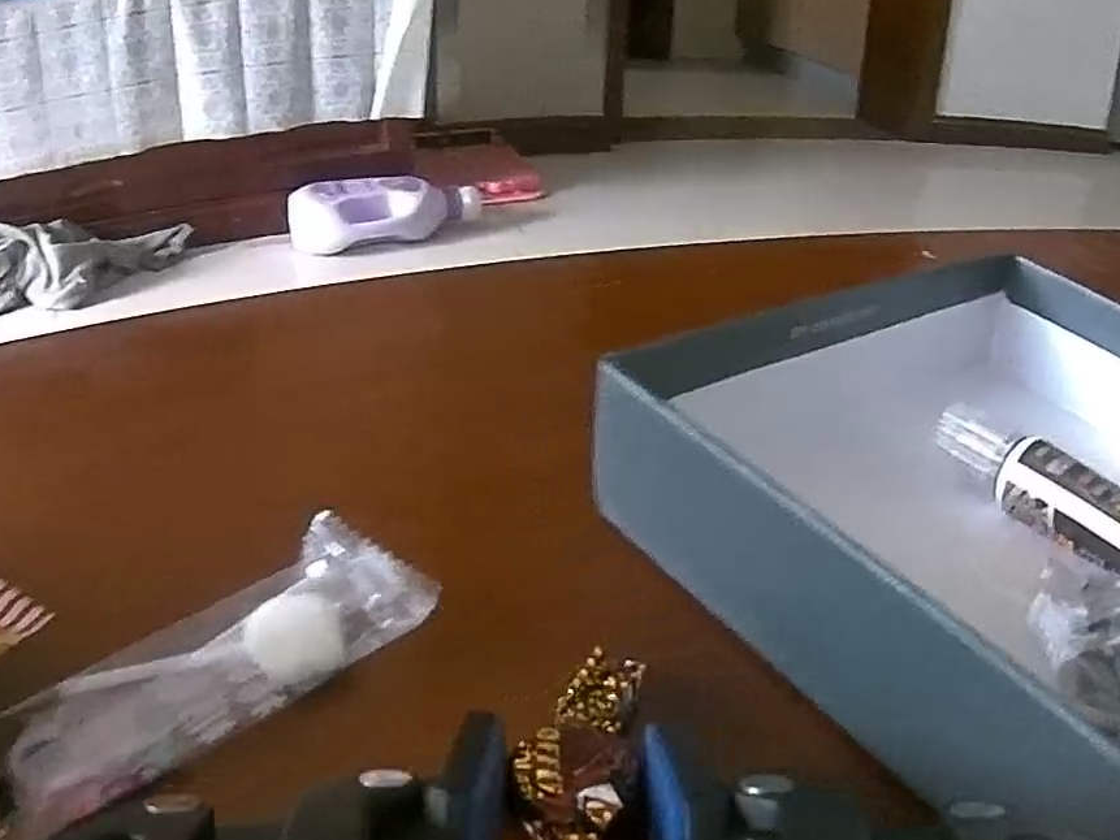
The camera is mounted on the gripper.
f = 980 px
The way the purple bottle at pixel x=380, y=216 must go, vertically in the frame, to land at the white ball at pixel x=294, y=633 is down.
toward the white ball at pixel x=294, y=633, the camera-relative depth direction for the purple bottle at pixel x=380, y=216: closer
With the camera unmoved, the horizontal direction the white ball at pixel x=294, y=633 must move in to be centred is right.
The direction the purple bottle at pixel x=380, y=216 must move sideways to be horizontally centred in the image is right.
